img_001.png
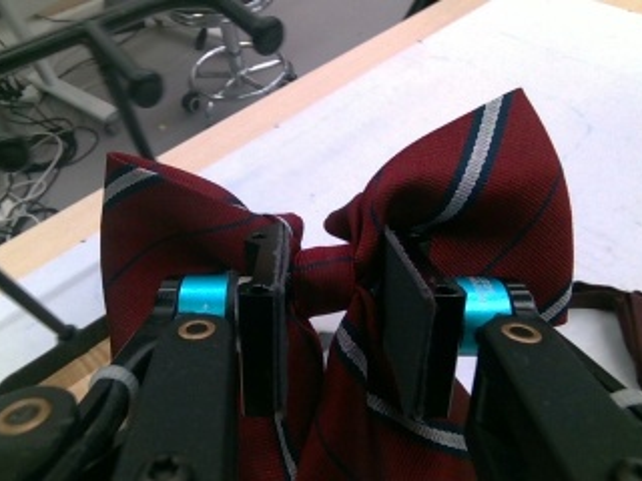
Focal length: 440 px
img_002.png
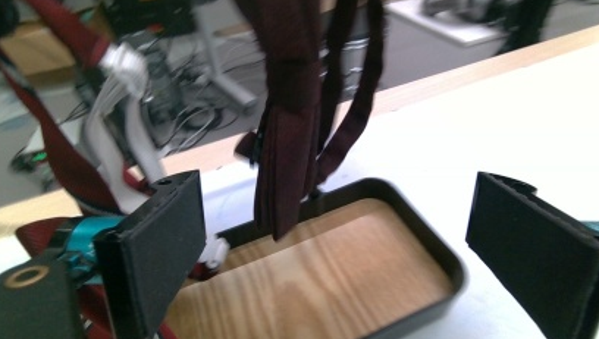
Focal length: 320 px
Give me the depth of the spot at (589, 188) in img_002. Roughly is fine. 10 inches
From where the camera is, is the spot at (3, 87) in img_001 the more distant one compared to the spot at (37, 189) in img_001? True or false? True
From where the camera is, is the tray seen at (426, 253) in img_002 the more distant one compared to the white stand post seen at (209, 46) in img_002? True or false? False
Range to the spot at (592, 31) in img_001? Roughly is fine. 19 inches
